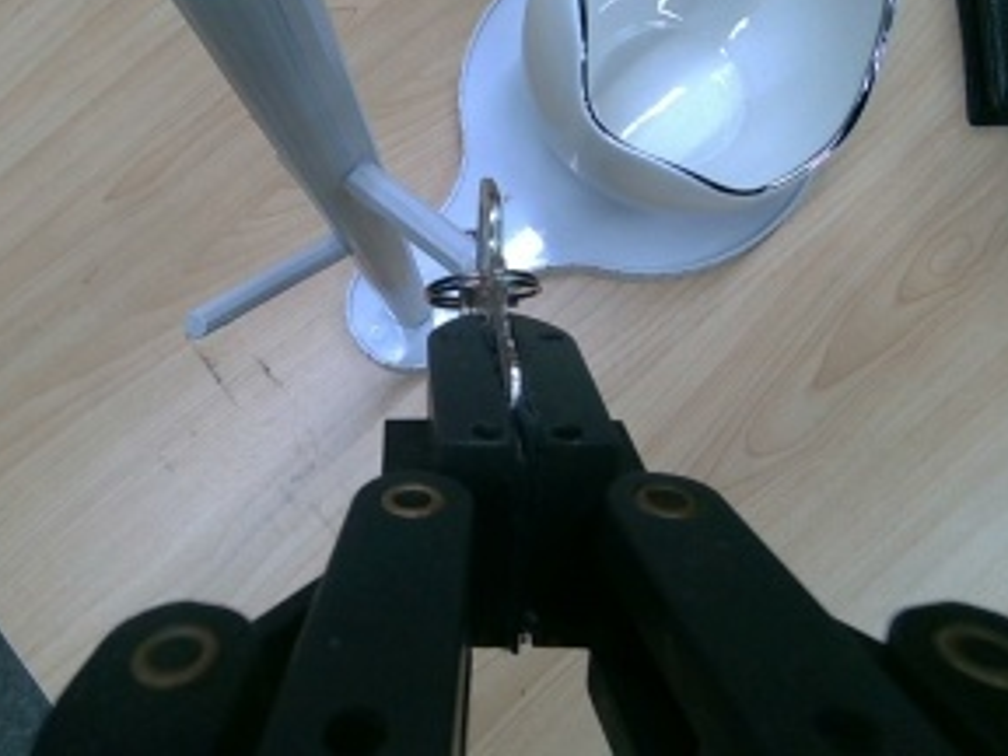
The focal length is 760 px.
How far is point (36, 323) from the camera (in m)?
0.362
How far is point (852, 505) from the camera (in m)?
0.328
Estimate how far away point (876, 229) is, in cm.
34.6
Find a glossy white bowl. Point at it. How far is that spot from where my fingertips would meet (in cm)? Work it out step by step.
Where the fingertips would meet: pixel (481, 386), depth ≈ 11.4 cm
Glossy white bowl: pixel (708, 33), depth ≈ 34.3 cm
Forward = object depth - fingertip depth = 34.3 - 11.4 = 22.9 cm
Right of the fingertips ≈ 12.3 cm
Down from the fingertips ≈ -14.5 cm
Total distance = sqrt(forward^2 + right^2 + down^2) = sqrt(22.9^2 + 12.3^2 + (-14.5)^2) = 29.8 cm
